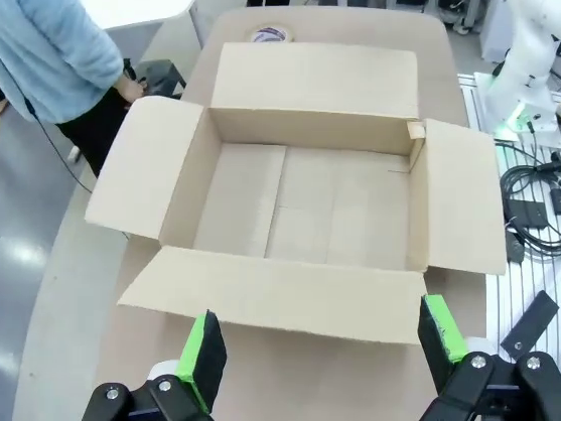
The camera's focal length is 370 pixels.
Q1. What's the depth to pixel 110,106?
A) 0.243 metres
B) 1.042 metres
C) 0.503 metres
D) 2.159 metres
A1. B) 1.042 metres

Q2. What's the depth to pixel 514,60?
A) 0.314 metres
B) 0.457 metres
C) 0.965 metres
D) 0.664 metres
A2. D) 0.664 metres

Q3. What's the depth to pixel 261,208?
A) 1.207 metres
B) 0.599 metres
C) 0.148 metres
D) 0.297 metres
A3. B) 0.599 metres

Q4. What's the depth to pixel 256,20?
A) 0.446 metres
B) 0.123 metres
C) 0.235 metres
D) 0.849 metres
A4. D) 0.849 metres

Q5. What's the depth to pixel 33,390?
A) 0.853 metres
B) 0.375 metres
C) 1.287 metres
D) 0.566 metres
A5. C) 1.287 metres

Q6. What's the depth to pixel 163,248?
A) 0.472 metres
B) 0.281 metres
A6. A) 0.472 metres

